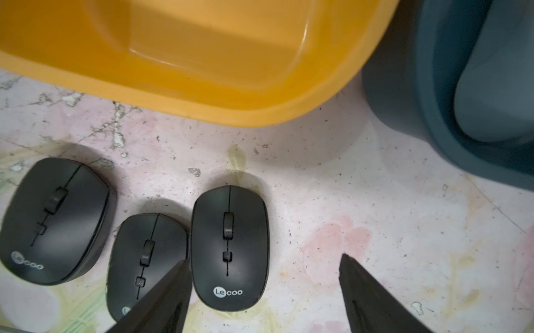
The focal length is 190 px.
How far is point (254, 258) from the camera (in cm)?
13.2
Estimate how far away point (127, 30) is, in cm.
11.5
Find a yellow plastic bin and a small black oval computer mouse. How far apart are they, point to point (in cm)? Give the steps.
Yellow plastic bin: at (234, 63), depth ≈ 12.0 cm
Small black oval computer mouse: at (151, 246), depth ≈ 13.4 cm
Difference in the image plane ≈ 13.2 cm
Depth difference = 13.4 - 12.0 = 1.4 cm
Distance = sqrt(difference in the image plane^2 + depth difference^2) = sqrt(13.2^2 + 1.4^2) = 13.3 cm
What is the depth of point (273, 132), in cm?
13.6
